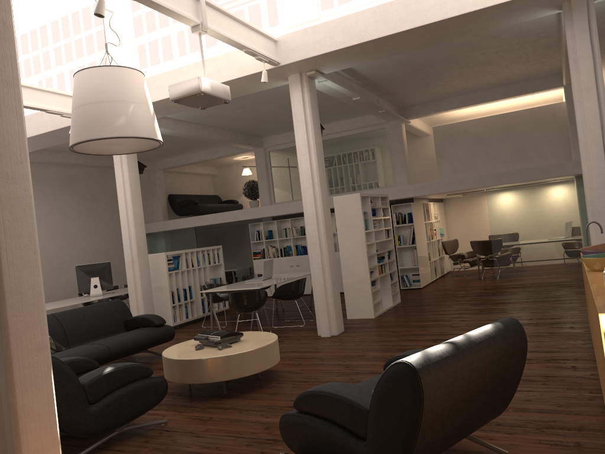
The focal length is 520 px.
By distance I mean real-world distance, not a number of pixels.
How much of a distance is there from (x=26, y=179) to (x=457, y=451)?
435cm

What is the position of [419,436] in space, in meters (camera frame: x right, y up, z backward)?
(0.72, -1.30, -3.25)

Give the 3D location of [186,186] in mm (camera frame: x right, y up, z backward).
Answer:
(-4847, 1690, -21875)

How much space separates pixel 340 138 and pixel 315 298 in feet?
25.9

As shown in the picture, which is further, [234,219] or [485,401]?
[234,219]

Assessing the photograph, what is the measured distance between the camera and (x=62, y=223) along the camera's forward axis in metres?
16.3

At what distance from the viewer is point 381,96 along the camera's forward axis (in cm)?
1385

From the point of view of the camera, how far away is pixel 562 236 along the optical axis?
525 inches

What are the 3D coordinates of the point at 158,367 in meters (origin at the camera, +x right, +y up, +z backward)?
(-2.46, -2.39, -8.94)

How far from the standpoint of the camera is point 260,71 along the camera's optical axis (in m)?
9.49

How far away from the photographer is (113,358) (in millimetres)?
8410

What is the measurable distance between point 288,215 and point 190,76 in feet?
25.8

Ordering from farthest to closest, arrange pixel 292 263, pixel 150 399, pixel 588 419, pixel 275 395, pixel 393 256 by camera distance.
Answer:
pixel 292 263 → pixel 393 256 → pixel 275 395 → pixel 150 399 → pixel 588 419

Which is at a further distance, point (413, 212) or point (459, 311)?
point (413, 212)

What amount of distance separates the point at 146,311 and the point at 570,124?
1159 centimetres

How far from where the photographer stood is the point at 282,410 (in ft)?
19.7

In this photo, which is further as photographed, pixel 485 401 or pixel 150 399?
pixel 150 399

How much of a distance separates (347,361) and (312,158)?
3921mm

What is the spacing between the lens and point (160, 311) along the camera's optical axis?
505 inches

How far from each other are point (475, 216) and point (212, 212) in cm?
1002

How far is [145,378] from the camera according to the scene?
5774 millimetres

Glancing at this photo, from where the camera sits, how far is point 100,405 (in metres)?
5.32

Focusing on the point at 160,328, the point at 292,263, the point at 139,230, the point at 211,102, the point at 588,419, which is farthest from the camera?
the point at 292,263
